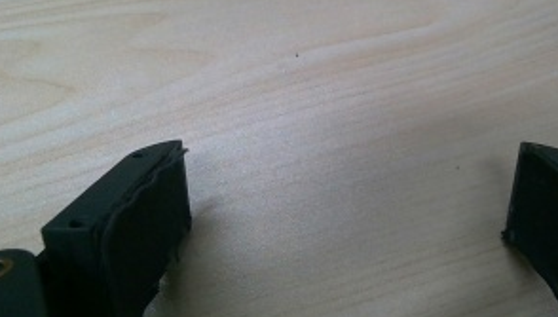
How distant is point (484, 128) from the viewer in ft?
0.386

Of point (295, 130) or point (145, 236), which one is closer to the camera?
point (145, 236)

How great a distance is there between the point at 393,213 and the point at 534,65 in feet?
0.231

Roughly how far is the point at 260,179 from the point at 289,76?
0.036m

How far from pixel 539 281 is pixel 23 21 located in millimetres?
180

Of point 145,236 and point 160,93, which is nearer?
point 145,236

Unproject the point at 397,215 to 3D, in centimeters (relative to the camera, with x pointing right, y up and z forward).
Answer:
(3.2, -1.5, 11.0)

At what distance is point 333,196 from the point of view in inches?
4.45

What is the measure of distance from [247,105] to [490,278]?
8.3 centimetres

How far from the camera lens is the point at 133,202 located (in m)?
0.073

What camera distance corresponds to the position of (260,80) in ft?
0.430

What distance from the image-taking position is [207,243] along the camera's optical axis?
11.0 centimetres

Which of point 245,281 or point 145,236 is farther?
point 245,281

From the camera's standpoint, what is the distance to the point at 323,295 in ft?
0.337

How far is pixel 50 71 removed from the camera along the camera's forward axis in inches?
5.48

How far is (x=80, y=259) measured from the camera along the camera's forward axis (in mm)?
65

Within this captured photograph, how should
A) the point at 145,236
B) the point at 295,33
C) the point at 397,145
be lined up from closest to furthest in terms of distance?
the point at 145,236, the point at 397,145, the point at 295,33

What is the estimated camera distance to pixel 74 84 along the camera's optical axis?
13.6cm

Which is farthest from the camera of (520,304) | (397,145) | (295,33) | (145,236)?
(295,33)

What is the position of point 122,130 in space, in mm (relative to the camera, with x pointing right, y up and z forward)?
(-46, 9, 127)

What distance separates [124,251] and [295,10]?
0.104 m

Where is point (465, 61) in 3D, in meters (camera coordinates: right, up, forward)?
(0.061, 0.032, 0.128)
